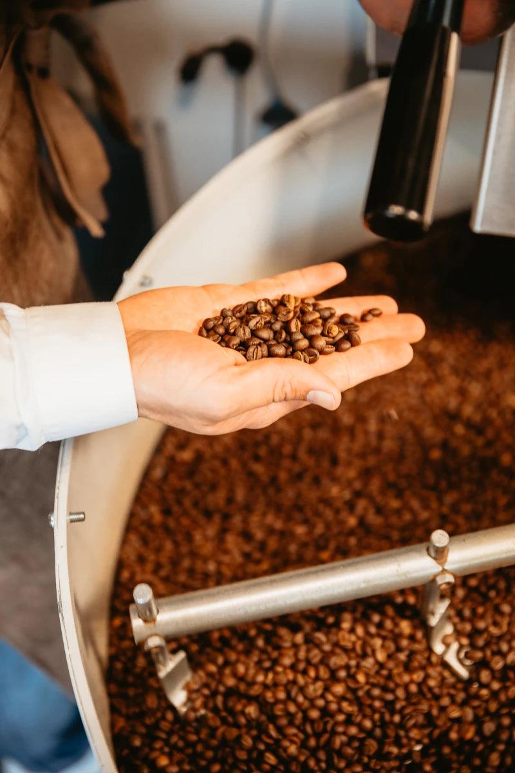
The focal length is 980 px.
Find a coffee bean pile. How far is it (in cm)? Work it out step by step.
Pixel: (285, 328)
Endpoints: (198, 331), (380, 314)
Size in pixels = √((380 - 198)² + (331 - 314)²) = 183 px
Actual size ≈ 11.6 cm
Distance = focal length × actual size / size in pixels = 980 × 11.6 / 183 = 62.1 cm
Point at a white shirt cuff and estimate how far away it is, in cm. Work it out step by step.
Pixel: (71, 370)
Endpoints: (60, 305), (80, 433)
Size in pixels = √((80 - 60)² + (433 - 305)²) = 130 px
Actual size ≈ 7.1 cm
Distance = focal length × actual size / size in pixels = 980 × 7.1 / 130 = 53.5 cm
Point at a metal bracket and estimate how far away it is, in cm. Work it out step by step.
Pixel: (441, 609)
Endpoints: (432, 533), (457, 676)
Size in pixels = √((457 - 432)² + (676 - 533)²) = 145 px
Actual size ≈ 8.7 cm
Distance = focal length × actual size / size in pixels = 980 × 8.7 / 145 = 58.8 cm
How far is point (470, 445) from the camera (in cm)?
74.3
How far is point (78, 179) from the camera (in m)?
0.695
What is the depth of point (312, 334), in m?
0.620
